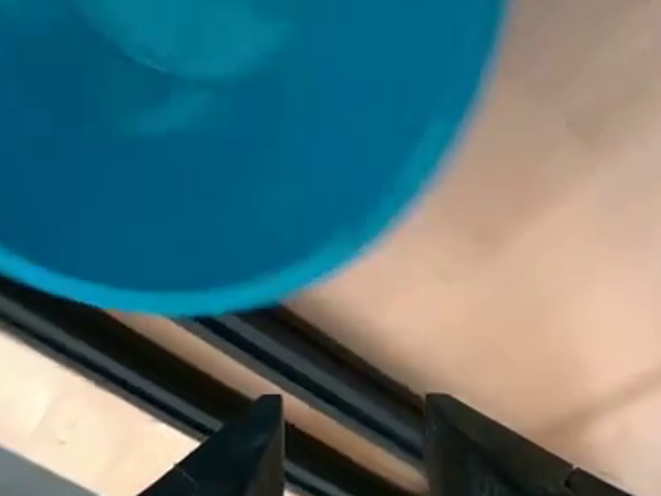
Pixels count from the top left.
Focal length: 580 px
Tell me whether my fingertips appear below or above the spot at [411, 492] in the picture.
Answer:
above
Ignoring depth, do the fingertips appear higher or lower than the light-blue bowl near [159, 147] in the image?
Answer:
lower
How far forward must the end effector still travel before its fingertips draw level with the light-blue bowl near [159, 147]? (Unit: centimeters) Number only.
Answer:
7.8
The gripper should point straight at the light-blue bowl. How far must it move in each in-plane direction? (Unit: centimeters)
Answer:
left 5.5, then up 4.6
